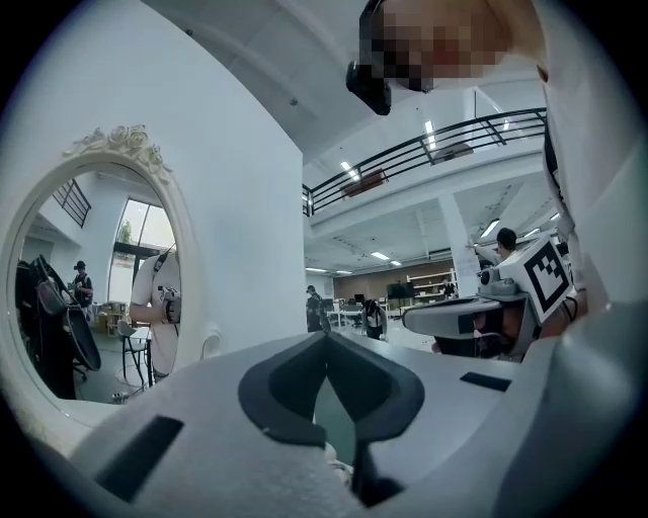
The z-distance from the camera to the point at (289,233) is sixty centimetres.
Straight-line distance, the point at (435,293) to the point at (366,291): two hundred seventy-eight centimetres.
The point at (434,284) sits five hundred nine centimetres from the camera.
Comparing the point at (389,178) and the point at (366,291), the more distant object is the point at (366,291).
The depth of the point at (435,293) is five hundred seven centimetres.
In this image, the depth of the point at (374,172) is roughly two hundred sixty-two centimetres.
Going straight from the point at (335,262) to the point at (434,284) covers three hundred ninety-seven centimetres.
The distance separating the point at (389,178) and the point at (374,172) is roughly thirty-one centimetres.
